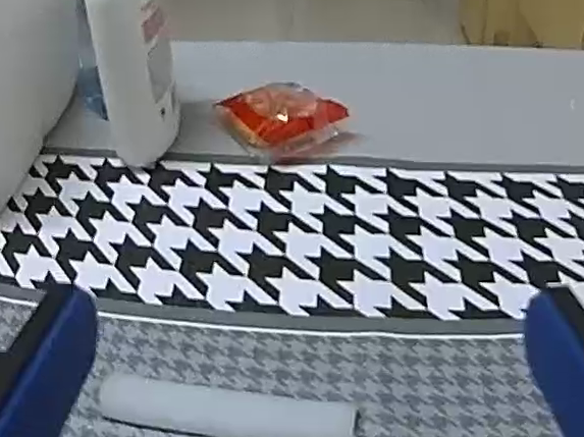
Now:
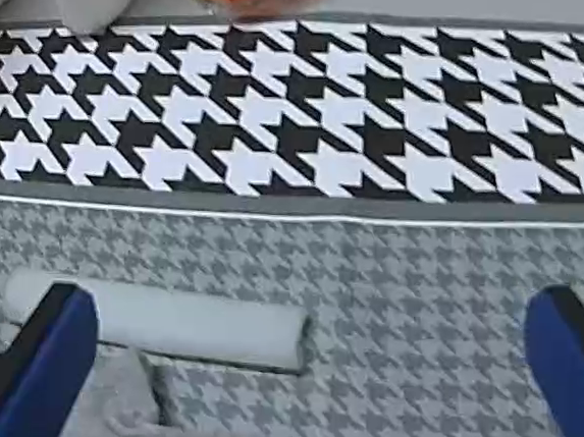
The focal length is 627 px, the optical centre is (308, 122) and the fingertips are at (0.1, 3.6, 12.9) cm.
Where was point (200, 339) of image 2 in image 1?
[272, 429]
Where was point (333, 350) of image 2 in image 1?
[379, 436]
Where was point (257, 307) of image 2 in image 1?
[316, 404]
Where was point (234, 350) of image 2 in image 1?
out of view
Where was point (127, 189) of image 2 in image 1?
[195, 309]
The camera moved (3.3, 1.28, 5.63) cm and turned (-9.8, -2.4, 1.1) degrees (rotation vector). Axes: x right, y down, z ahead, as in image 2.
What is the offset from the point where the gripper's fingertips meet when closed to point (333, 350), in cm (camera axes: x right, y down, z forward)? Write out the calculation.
Same point in image 1: (379, 436)
Lens distortion: too large to triangulate
Estimated depth ≈ 19.1 cm
Right of the camera ≈ 0.8 cm
Down from the camera ≈ 7.3 cm
Offset = (right, down, depth) - fingertips = (0.8, 7.3, 19.1) - (0.1, 3.6, 12.9) = (0.7, 3.7, 6.2) cm
Between the fingers? no
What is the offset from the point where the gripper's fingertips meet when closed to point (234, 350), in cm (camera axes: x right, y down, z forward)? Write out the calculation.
Same point in image 1: out of view, so can't triangulate
Estimated depth ≈ 18.5 cm
Right of the camera ≈ -2.3 cm
Down from the camera ≈ 7.1 cm
Offset = (right, down, depth) - fingertips = (-2.3, 7.1, 18.5) - (0.1, 3.6, 12.9) = (-2.4, 3.5, 5.6) cm
Between the fingers? no
